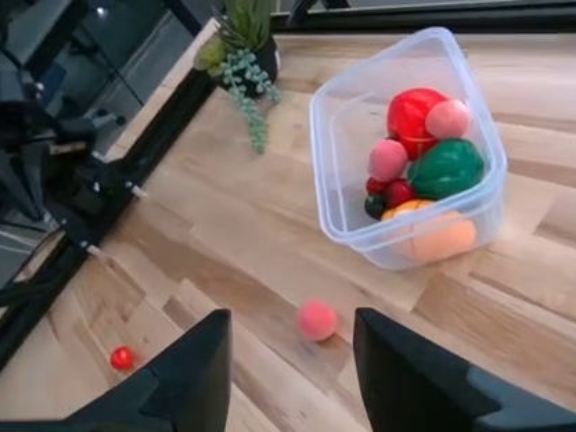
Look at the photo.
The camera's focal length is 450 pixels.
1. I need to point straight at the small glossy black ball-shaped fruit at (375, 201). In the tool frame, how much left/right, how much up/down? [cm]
Right: 8.8 centimetres, down: 3.9 centimetres
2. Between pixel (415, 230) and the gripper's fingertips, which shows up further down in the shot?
The gripper's fingertips
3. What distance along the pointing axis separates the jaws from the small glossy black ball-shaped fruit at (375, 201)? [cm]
About 27.3 centimetres
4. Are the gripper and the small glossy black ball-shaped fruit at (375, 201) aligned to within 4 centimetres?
No
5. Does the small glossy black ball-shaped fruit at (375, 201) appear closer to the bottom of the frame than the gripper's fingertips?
No
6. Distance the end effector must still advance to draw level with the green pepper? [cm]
About 23.4 centimetres
